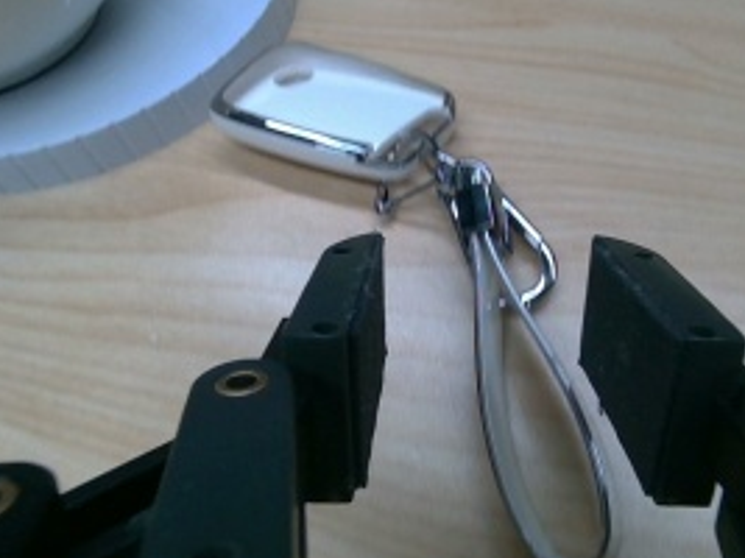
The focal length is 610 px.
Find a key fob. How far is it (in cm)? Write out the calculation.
Pixel: (316, 104)
Edges: (234, 81), (442, 145)
Apparent size = sqrt((442 - 234)^2 + (145 - 81)^2) = 218 px
Actual size ≈ 6.7 cm
Depth = focal length * actual size / apparent size = 610 * 6.7 / 218 = 18.7 cm
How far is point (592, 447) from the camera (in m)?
0.13
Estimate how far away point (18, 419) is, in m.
0.15
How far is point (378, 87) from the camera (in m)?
0.18
